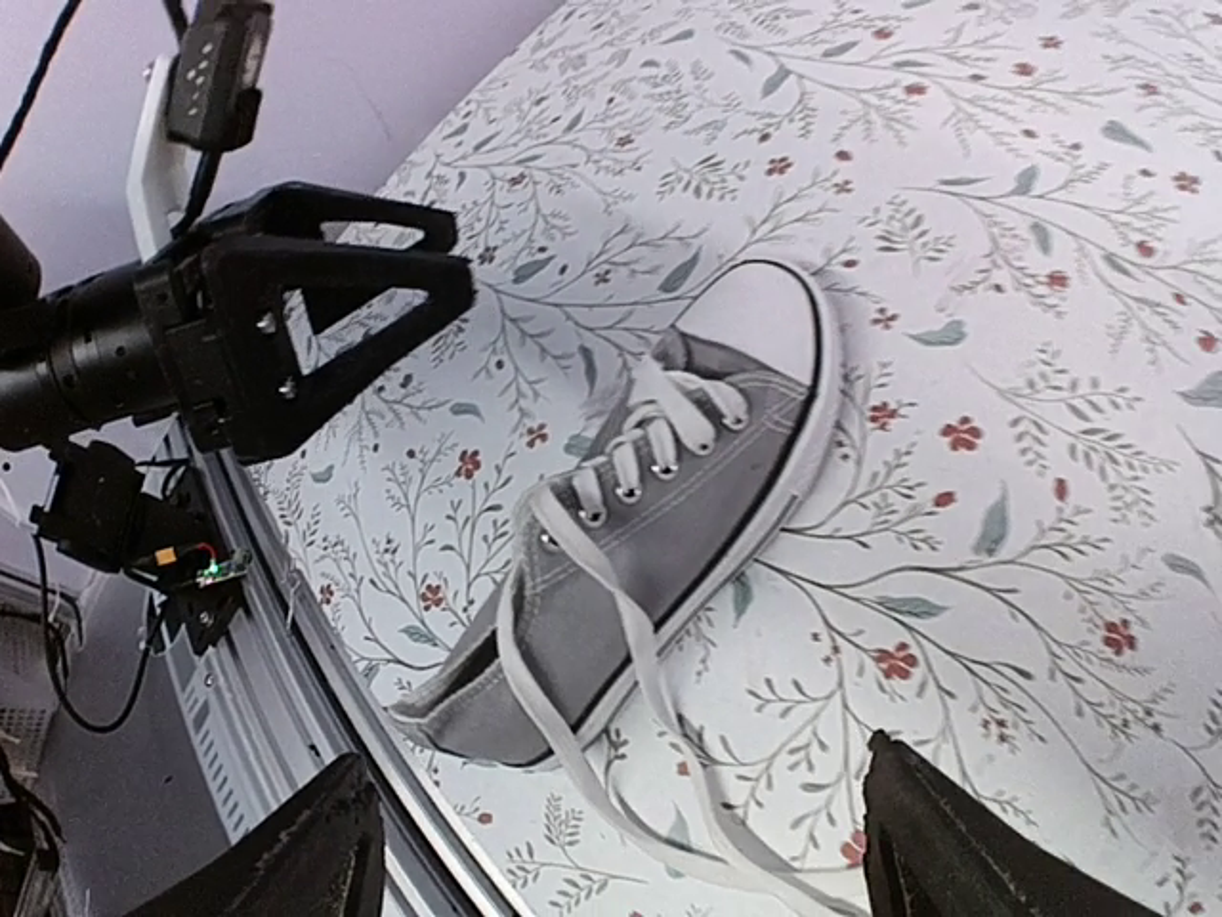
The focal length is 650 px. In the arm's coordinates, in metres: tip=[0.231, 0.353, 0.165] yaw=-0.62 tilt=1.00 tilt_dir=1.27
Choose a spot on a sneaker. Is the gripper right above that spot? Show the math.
Sneaker: at (711, 449)
Spot straight below the gripper: (810, 766)
Error right in the picture ≈ -0.015 m
Error up in the picture ≈ 0.118 m
Picture right, in the arm's axes = (cos(yaw), sin(yaw)) = (cos(-0.62), sin(-0.62)) = (0.814, -0.581)
Picture up, in the arm's axes = (-sin(yaw), cos(yaw)) = (0.581, 0.814)
Move = error right × picture right + error up × picture up = -0.015 × (0.814, -0.581) + 0.118 × (0.581, 0.814) = (0.056, 0.105) m
Goal = tip + move = (0.231, 0.353) + (0.056, 0.105) = (0.287, 0.458) m
Length of the move = √(0.056² + 0.105²) = 0.119 m
Lined up (within 0.02 m)? 0.119 ≥ 0.02, so no
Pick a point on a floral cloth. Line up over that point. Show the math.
Floral cloth: at (990, 172)
Spot straight below the gripper: (810, 766)
Error right in the picture ≈ 0.146 m
Error up in the picture ≈ 0.260 m
Picture right, in the arm's axes = (cos(yaw), sin(yaw)) = (cos(-0.62), sin(-0.62)) = (0.814, -0.581)
Picture up, in the arm's axes = (-sin(yaw), cos(yaw)) = (0.581, 0.814)
Move = error right × picture right + error up × picture up = 0.146 × (0.814, -0.581) + 0.260 × (0.581, 0.814) = (0.270, 0.127) m
Goal = tip + move = (0.231, 0.353) + (0.270, 0.127) = (0.501, 0.480) m
Length of the move = √(0.270² + 0.127²) = 0.298 m
Lined up to begin with (within 0.02 m)? 0.298 ≥ 0.02, so no
